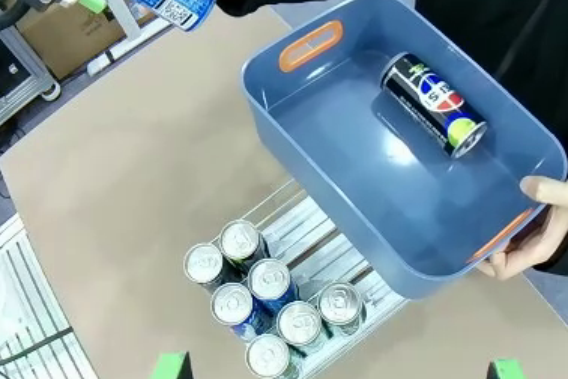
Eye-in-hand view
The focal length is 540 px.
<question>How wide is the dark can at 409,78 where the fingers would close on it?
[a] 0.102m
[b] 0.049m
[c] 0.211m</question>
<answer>[b]</answer>
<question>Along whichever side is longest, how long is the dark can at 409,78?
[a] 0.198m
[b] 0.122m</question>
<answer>[b]</answer>
